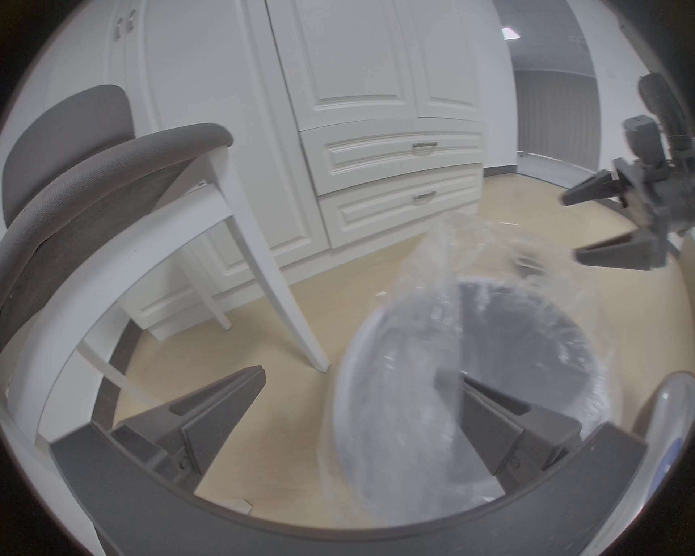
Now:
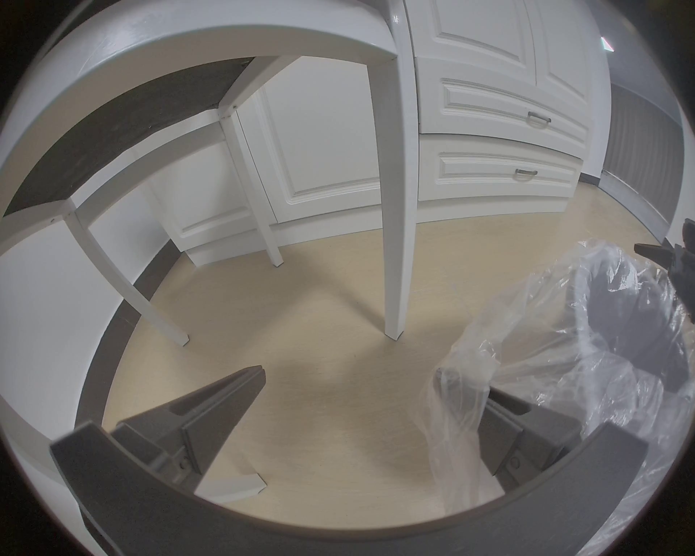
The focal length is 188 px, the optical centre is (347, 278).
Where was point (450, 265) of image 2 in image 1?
[365, 298]
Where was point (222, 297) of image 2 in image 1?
[187, 365]
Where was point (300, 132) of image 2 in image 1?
hidden
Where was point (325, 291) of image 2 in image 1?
[268, 344]
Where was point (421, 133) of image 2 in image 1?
[319, 195]
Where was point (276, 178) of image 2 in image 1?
[210, 258]
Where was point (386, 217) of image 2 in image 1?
[270, 298]
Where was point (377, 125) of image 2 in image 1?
[242, 252]
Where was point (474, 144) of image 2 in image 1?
[367, 189]
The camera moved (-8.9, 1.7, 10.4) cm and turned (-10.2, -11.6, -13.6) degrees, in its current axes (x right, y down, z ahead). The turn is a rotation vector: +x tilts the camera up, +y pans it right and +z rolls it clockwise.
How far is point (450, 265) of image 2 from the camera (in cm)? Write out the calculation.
Same point in image 1: (365, 298)
Lens distortion: too large to triangulate
Estimated depth ~ 41.0 cm
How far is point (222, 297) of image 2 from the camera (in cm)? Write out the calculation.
Same point in image 1: (187, 365)
Lens distortion: too large to triangulate
Estimated depth ~ 45.7 cm
